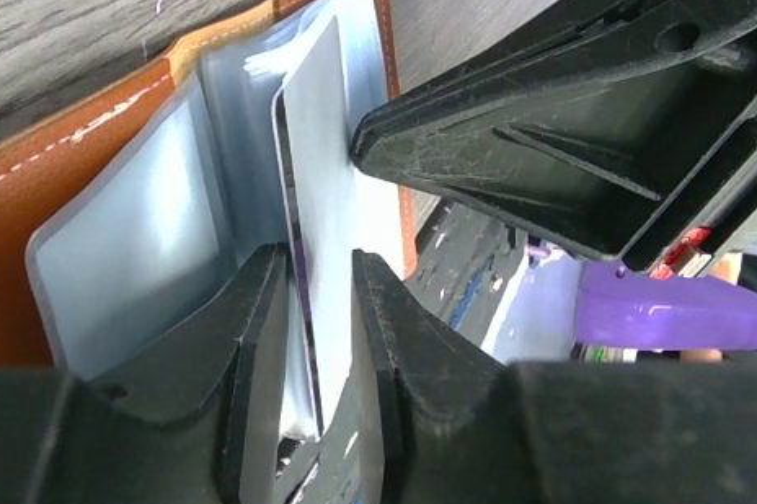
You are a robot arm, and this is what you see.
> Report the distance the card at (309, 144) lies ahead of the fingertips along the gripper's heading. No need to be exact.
approx. 2cm
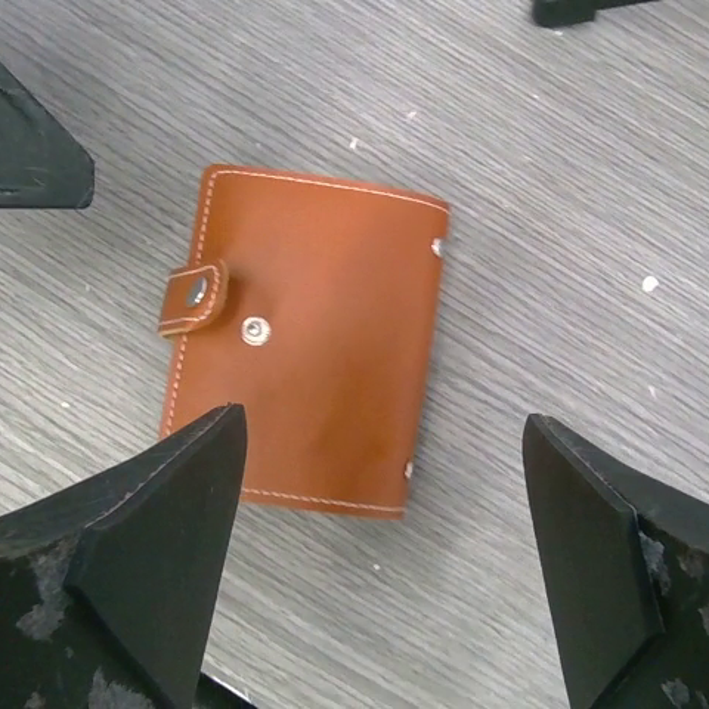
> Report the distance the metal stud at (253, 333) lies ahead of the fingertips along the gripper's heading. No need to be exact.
approx. 5cm
